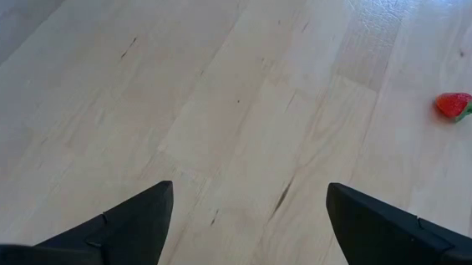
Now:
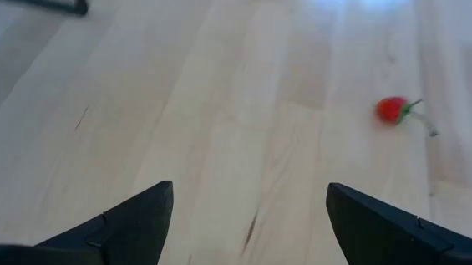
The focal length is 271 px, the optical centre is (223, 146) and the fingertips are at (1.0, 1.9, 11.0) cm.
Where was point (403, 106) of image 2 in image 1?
[468, 104]
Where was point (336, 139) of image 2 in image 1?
[387, 125]
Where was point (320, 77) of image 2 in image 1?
[382, 57]
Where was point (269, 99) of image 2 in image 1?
[324, 68]
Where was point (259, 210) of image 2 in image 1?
[293, 180]
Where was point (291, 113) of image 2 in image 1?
[345, 88]
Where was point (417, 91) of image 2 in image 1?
out of view
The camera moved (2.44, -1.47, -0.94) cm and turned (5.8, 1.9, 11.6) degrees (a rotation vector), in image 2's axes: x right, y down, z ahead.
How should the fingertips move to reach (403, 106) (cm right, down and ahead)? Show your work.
Same point in image 1: (468, 104)
Lens distortion: small
With the camera's turn undone = (468, 104) rotated by (-5.8, -1.9, -11.6) degrees = (438, 87)
Shift in x = 438 − 403 = 35 px
Pixels from centre = 438 − 223 = 215 px
Depth = (focal length × move right − pixels from centre × move ahead) ÷ shift = (271 × 2.44 − 215 × (-0.94)) ÷ 35 = (661.24 − (-202.1)) ÷ 35 = 863.34 ÷ 35 = 24.7 cm
Right of the camera ≈ 16.6 cm
Down from the camera ≈ -3.7 cm
From the fingertips = (right, down, depth) − fingertips = (16.6, -3.7, 24.7) − (1.0, 1.9, 11.0) = (15.6, -5.6, 13.7) cm
Between the fingers? no
